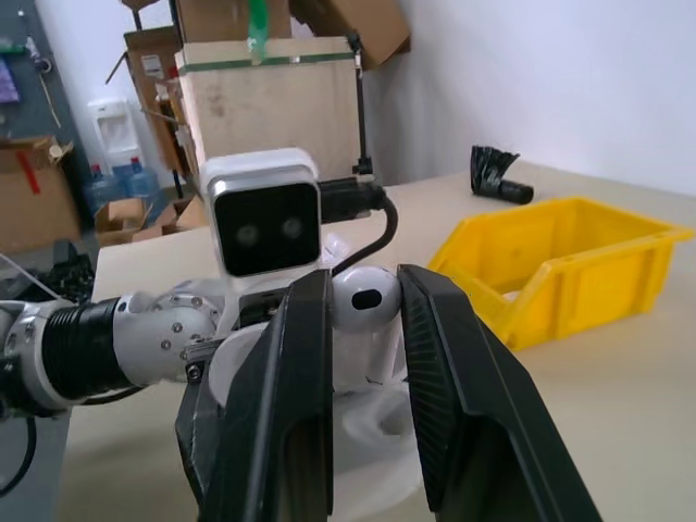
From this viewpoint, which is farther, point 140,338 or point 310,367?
point 140,338

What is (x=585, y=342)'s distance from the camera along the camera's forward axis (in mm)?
342

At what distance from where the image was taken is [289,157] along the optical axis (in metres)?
0.174

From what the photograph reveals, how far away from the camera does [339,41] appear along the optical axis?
1113 millimetres

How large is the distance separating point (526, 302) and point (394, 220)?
14.7 cm

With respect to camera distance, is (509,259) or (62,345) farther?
(509,259)

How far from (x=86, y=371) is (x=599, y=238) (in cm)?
45.4

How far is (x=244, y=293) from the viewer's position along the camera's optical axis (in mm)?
192

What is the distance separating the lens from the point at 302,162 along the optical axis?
0.173 metres

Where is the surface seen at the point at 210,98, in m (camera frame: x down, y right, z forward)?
(-0.398, -0.328, 1.057)

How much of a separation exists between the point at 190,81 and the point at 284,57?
0.784ft

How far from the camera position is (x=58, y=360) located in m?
0.232

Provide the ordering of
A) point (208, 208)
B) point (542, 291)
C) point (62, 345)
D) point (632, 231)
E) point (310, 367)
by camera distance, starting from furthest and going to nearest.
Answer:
point (632, 231) > point (542, 291) > point (62, 345) > point (208, 208) > point (310, 367)

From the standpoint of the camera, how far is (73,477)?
0.845 ft

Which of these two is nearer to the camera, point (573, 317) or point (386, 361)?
point (386, 361)

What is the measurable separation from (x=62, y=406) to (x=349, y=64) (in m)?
1.109

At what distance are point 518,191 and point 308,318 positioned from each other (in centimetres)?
66.5

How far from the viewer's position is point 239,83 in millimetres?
1069

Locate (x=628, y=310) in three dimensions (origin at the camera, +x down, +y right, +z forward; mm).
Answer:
(44, 243, 363)

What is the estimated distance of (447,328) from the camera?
70 mm

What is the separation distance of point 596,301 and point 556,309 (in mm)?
41

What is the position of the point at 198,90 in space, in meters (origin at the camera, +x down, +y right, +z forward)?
(-0.411, -0.352, 1.041)

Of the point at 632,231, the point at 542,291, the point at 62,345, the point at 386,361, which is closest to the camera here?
the point at 386,361
